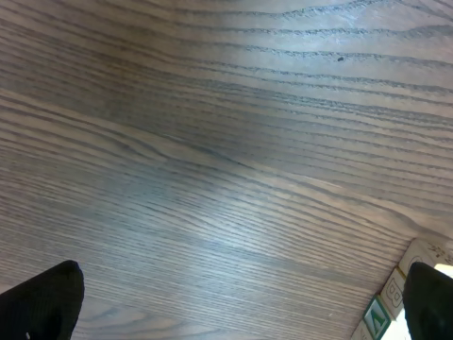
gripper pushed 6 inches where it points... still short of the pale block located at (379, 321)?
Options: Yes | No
No
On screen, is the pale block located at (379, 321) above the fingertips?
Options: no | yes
no
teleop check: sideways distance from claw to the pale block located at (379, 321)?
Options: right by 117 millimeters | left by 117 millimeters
right by 117 millimeters
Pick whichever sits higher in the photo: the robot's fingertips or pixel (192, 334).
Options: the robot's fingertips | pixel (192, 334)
the robot's fingertips
